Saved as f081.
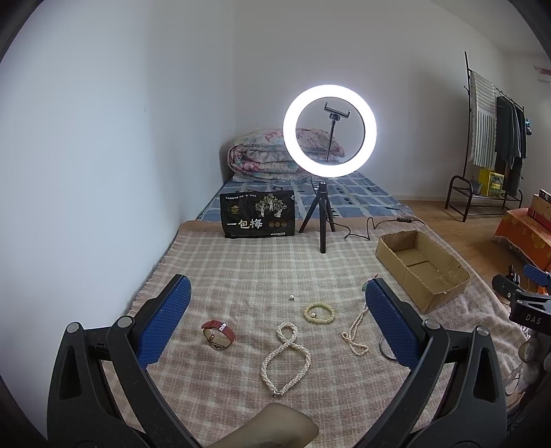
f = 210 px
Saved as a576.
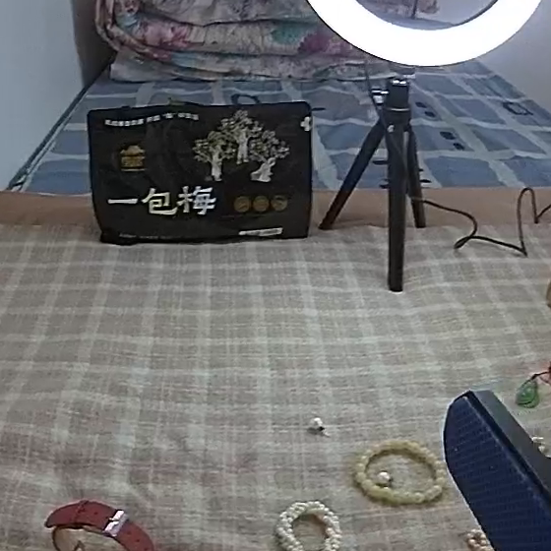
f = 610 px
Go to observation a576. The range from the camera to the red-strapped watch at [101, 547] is 11.8 in.
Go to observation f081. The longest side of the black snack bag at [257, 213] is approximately 9.2 in.
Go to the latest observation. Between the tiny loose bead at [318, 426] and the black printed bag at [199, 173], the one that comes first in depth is the tiny loose bead.
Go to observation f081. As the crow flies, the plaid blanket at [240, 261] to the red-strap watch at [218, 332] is 10.3 in.
